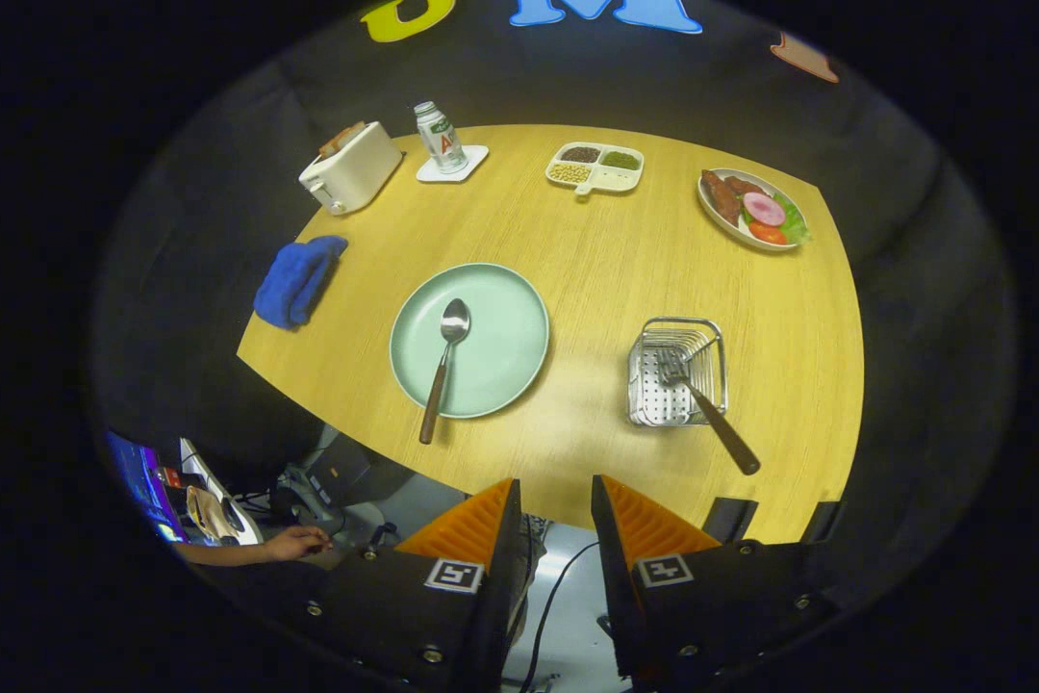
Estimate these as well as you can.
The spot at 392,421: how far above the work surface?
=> 0.0cm.
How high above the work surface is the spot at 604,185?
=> 1.7cm.
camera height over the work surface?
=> 33.9cm.
